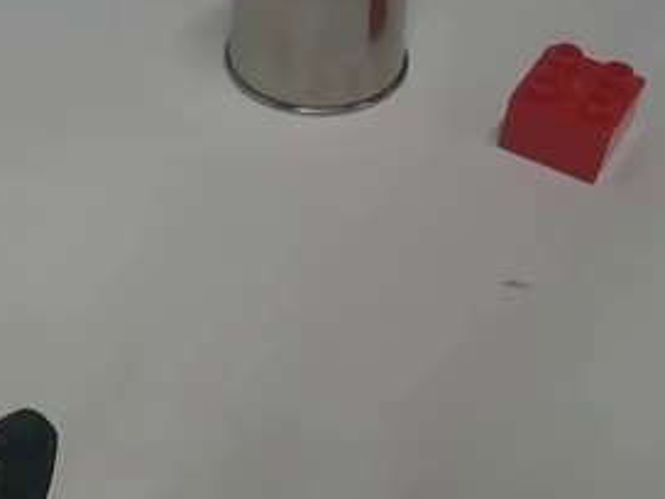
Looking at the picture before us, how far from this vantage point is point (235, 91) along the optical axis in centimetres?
31.1

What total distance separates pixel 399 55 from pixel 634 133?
7.7 cm

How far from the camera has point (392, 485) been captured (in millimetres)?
208

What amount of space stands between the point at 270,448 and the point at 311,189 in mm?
91

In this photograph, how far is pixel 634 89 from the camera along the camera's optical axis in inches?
11.33

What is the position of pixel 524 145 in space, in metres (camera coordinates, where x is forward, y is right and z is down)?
(0.292, 0.056, -0.030)

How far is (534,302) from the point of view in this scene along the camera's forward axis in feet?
0.84

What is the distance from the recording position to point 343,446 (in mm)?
218

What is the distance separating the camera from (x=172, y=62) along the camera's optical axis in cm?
32.1

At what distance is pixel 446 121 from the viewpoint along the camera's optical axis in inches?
12.03

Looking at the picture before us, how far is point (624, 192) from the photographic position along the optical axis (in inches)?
11.29

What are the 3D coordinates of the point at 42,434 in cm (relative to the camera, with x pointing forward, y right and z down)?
(9.8, -3.0, 1.9)

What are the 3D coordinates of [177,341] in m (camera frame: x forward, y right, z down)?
(0.240, -0.039, 0.023)

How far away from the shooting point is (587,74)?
292mm
